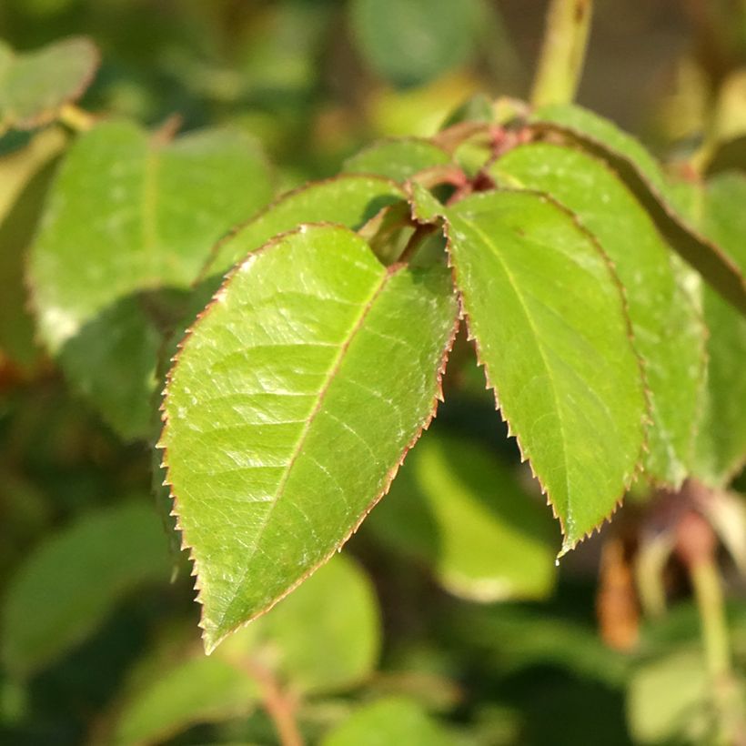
Along its longest axis, the green leaflet at pixel (297, 411) measures 1.8 inches.
The width across the green leaflet at pixel (297, 411) works out to 1.0 inches.
